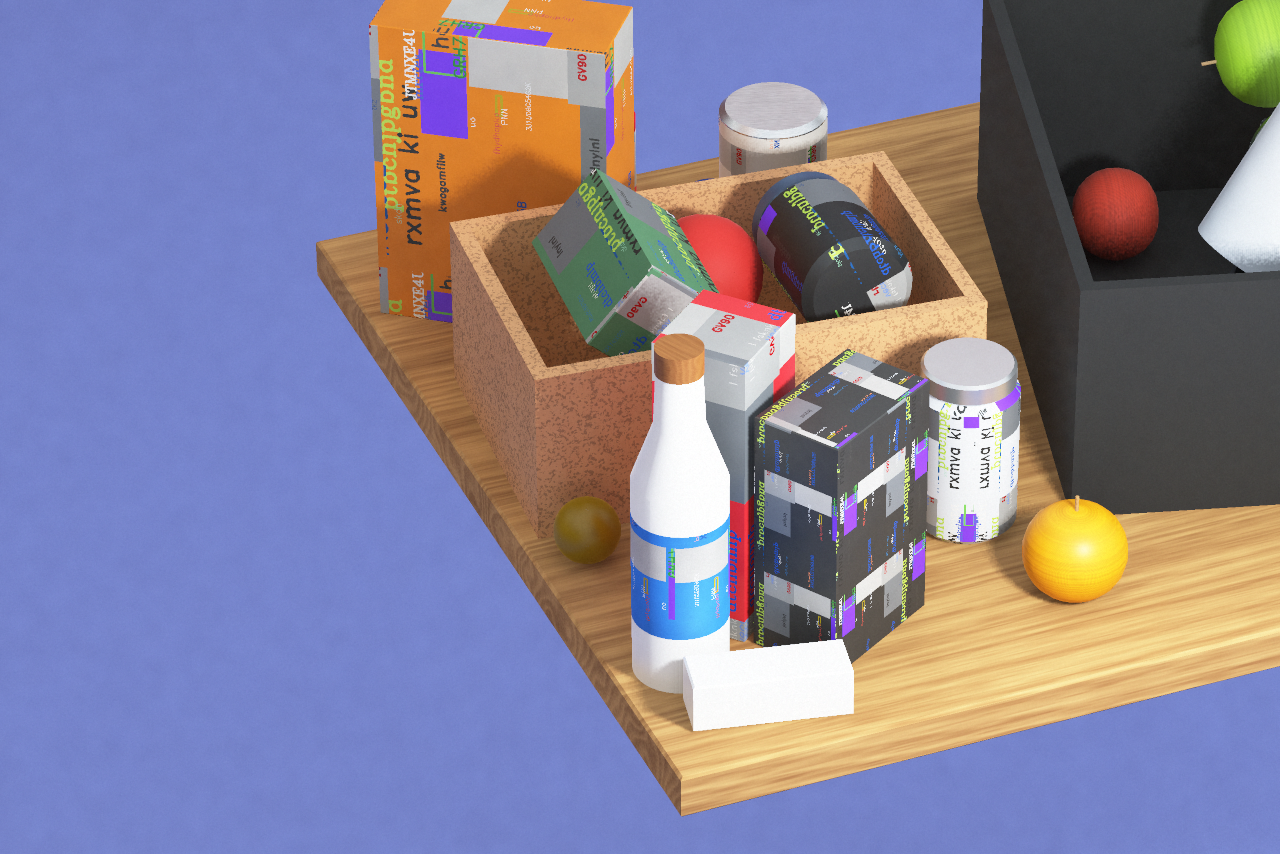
How far are the block at (768, 685) and the box at (841, 506) from each other?
[1] 0.08 meters [2] 0.12 meters
Answer:
2
Work out how far the box at (841, 506) is from the camera's viewpoint.
[1] 3.22 meters [2] 5.83 meters [3] 10.54 meters
Answer:
1
Does the block at (768, 685) sit beyond the 2.3 meters mark from the camera?
[1] Yes [2] No
Answer:
1
